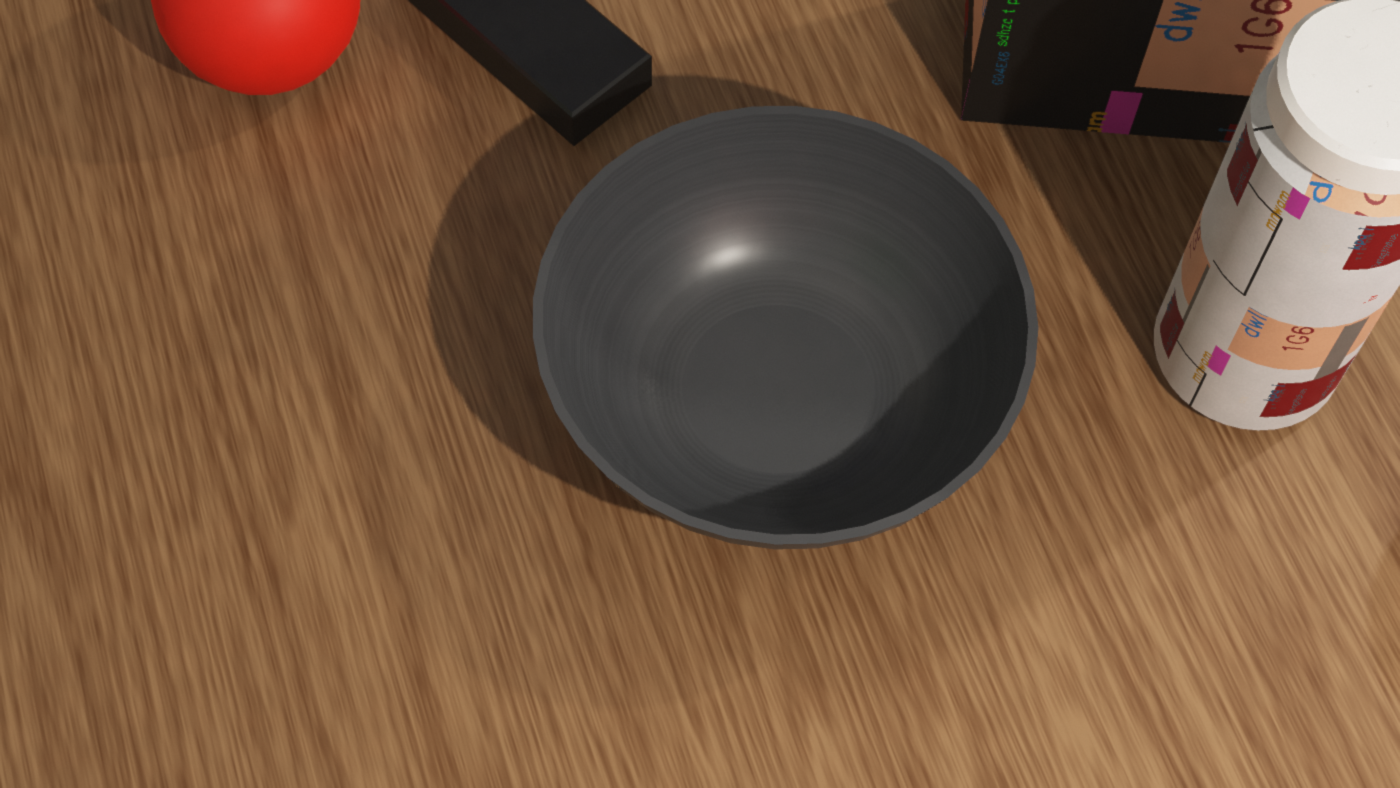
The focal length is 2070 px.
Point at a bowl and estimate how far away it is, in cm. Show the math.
Location: (785, 326)
Edge pixels: (533, 327), (1037, 327)
Size in the image = 1037 - 533 = 504 px
Real size ≈ 14.9 cm
Distance = focal length · real size / size in the image = 2070 · 14.9 / 504 = 61.2 cm
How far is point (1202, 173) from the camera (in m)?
0.699
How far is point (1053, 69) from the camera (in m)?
0.677
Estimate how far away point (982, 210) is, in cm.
63.1
